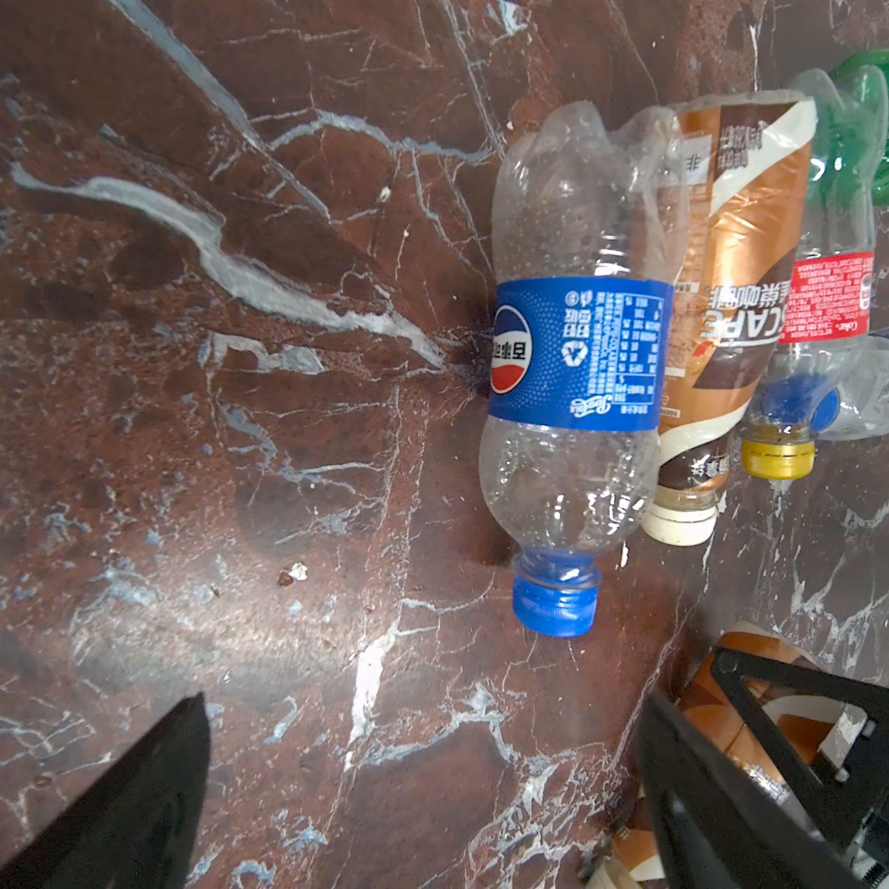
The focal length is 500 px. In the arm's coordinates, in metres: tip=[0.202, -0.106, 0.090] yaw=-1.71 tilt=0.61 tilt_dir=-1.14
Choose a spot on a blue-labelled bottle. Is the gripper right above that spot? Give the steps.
Blue-labelled bottle: pixel (575, 361)
Spot straight below the gripper: (288, 572)
Offset right in the picture ≈ 0.073 m
Offset up in the picture ≈ 0.065 m
Picture right, in the arm's axes = (cos(yaw), sin(yaw)) = (cos(-1.71), sin(-1.71)) = (-0.139, -0.990)
Picture up, in the arm's axes = (-sin(yaw), cos(yaw)) = (0.990, -0.139)
Move = offset right · picture right + offset up · picture up = 0.073 · (-0.139, -0.990) + 0.065 · (0.990, -0.139) = (0.054, -0.081) m
New position = tip + move = (0.202, -0.106) + (0.054, -0.081) = (0.256, -0.187) m
Length of the move = √(0.054² + (-0.081)²) = 0.097 m
Lined up (within 0.02 m)? 0.097 ≥ 0.02, so no
